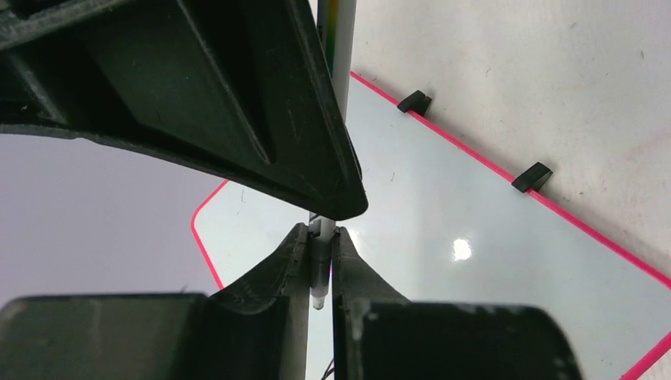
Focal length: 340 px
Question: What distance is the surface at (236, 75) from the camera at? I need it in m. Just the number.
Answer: 0.080

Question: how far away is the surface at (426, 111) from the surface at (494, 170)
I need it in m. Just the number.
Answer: 0.120

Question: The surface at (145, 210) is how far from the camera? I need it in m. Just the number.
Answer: 0.608

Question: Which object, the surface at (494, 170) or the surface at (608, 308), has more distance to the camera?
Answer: surface at (494, 170)

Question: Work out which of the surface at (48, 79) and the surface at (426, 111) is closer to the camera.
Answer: surface at (48, 79)

